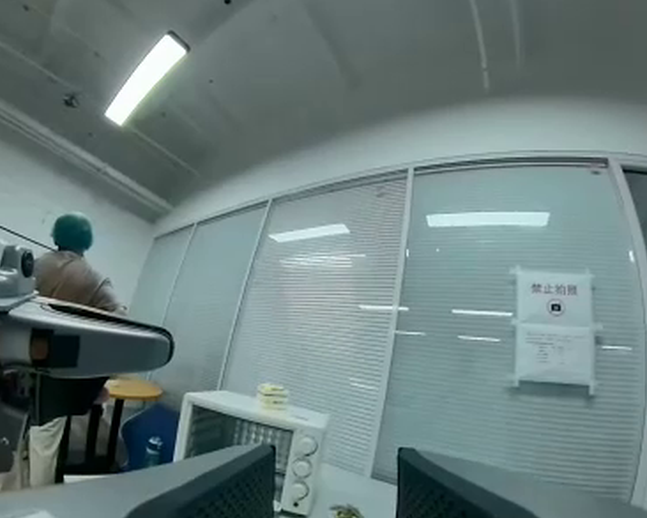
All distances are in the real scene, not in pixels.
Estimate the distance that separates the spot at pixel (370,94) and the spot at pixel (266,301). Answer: ~187.3 cm
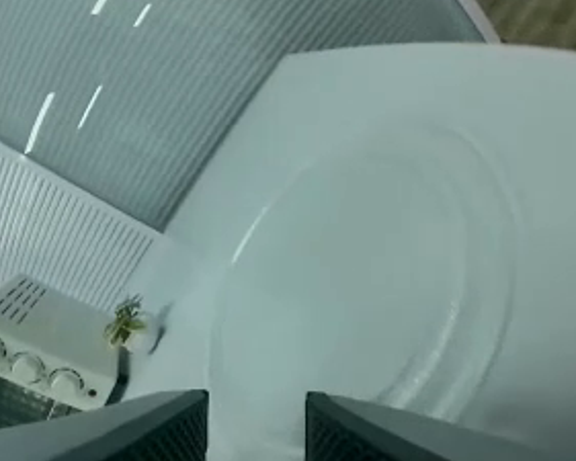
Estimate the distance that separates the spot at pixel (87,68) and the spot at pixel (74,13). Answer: ~13.8 cm
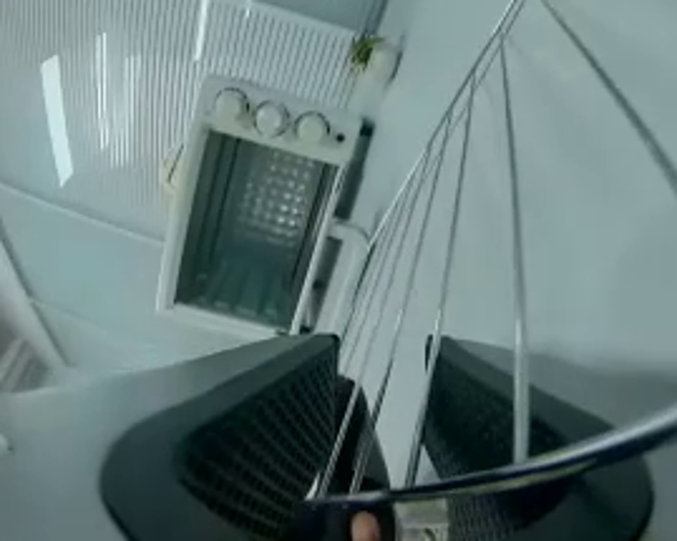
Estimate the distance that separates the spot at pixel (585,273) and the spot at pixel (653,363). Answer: ~3.6 cm
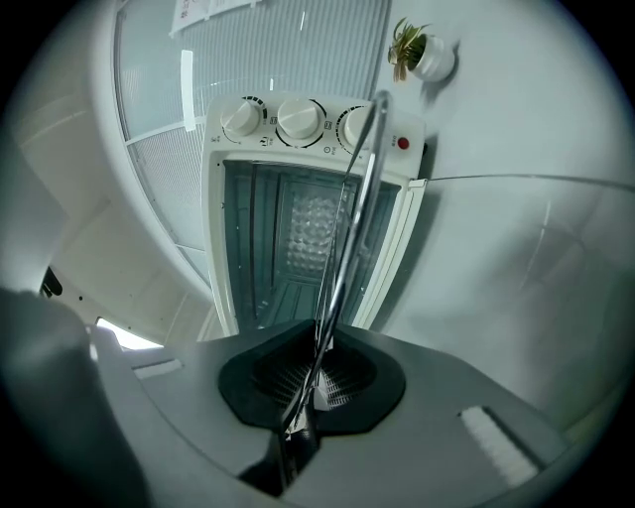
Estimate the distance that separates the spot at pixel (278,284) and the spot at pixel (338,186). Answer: ~33.4 cm
